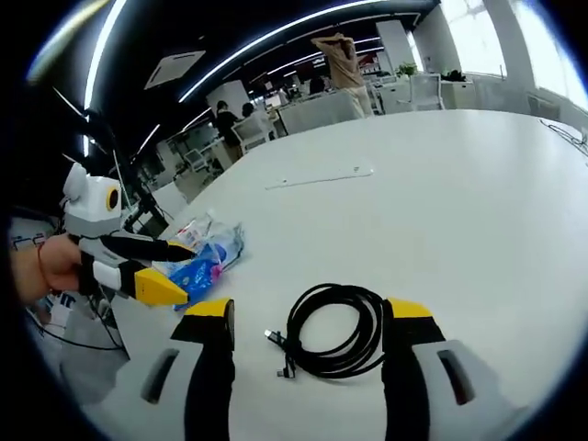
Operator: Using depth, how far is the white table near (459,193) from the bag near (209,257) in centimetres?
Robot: roughly 45.8 centimeters
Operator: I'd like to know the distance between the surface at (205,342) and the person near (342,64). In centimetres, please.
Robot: About 263.7 centimeters.
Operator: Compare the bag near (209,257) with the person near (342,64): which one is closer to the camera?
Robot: The bag is closer.
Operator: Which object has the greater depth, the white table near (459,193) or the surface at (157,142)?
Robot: The farther one is the surface at (157,142).
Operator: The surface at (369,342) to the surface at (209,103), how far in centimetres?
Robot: I get 590.2 centimeters.
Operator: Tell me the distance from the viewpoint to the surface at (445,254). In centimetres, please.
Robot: It's 19.2 centimeters away.
